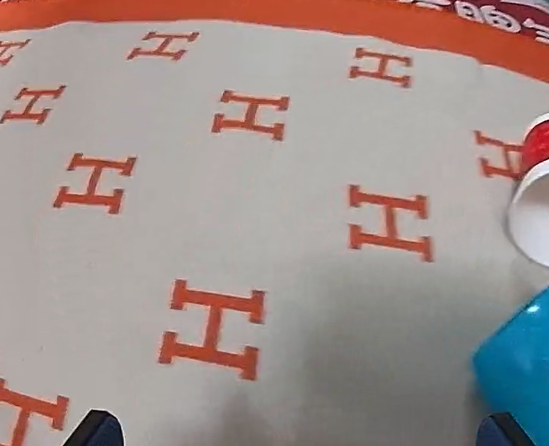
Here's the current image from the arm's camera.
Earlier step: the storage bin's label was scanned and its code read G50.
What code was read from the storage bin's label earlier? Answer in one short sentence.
The storage bin's code was G50.
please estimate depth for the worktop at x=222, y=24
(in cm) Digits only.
35.1
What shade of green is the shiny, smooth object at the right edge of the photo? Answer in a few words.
It's blue, not green.
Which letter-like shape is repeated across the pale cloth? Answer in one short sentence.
The cloth is covered with repeated H shapes.
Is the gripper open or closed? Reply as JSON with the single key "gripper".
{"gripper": "open"}
